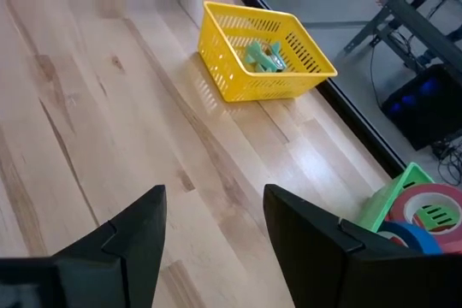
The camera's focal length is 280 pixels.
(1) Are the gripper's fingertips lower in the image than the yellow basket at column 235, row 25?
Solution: yes
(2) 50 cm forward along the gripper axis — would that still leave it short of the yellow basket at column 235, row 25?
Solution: no
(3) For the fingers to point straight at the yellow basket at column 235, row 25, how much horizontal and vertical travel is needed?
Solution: 4 cm to the right, then 8 cm up
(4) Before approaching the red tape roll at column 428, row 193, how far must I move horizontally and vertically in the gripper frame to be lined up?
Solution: 22 cm to the right, then 8 cm down
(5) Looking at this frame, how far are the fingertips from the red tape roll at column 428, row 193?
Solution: 27 cm
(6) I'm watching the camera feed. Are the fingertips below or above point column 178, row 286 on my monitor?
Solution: above
